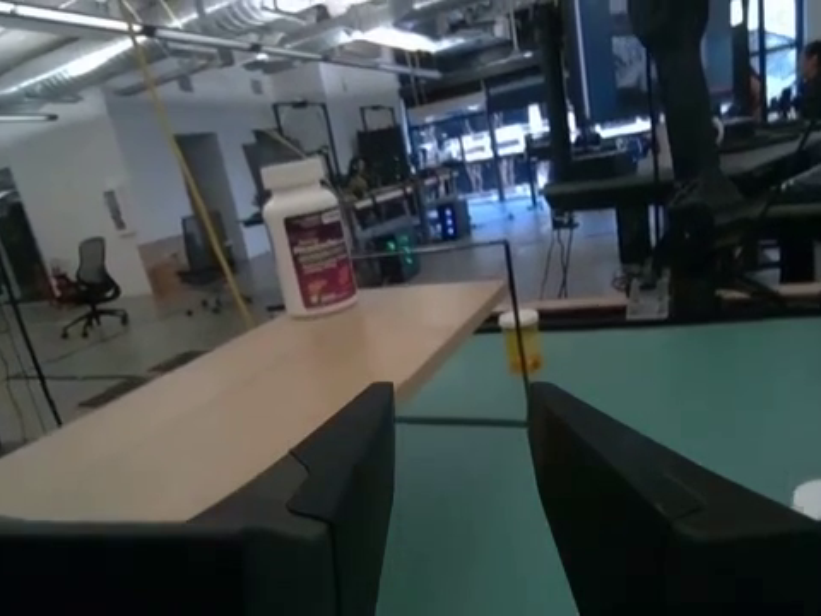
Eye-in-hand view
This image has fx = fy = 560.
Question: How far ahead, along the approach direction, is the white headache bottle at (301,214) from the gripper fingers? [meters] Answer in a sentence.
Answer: Projected onto the approach axis, the distance from the fingertips to the white headache bottle at (301,214) comes to 0.362 m.

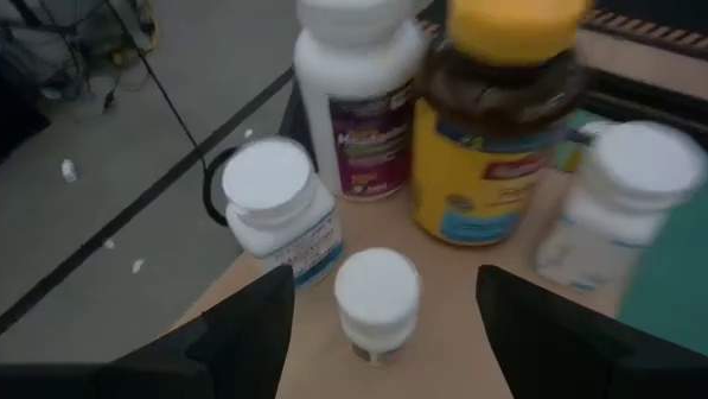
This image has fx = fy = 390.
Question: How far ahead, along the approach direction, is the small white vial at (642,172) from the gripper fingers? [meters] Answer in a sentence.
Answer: Projected onto the approach axis, the distance from the fingertips to the small white vial at (642,172) comes to 0.053 m.

